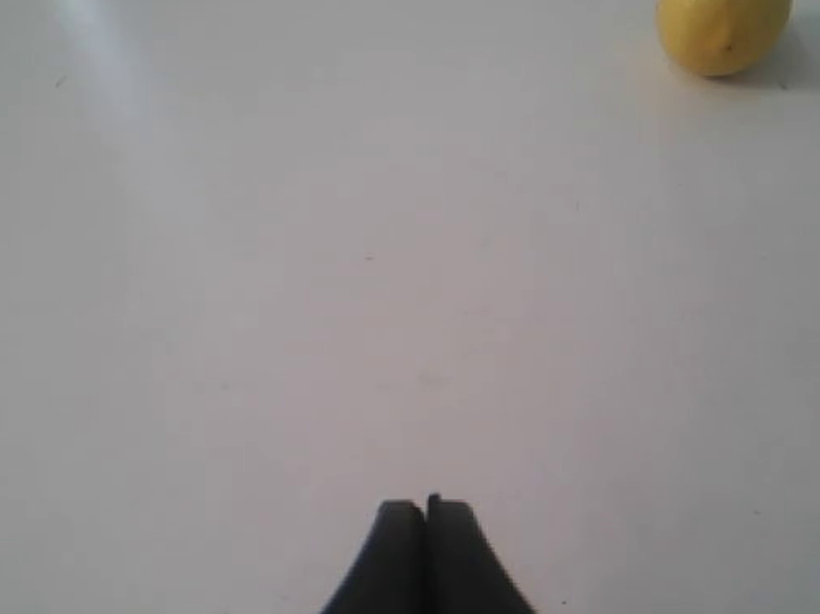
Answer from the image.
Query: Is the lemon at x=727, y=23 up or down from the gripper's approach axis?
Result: up
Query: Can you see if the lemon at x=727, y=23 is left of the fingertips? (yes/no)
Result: no
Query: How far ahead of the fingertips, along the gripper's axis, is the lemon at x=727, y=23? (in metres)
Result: 0.263
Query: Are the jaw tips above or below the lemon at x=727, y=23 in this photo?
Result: below
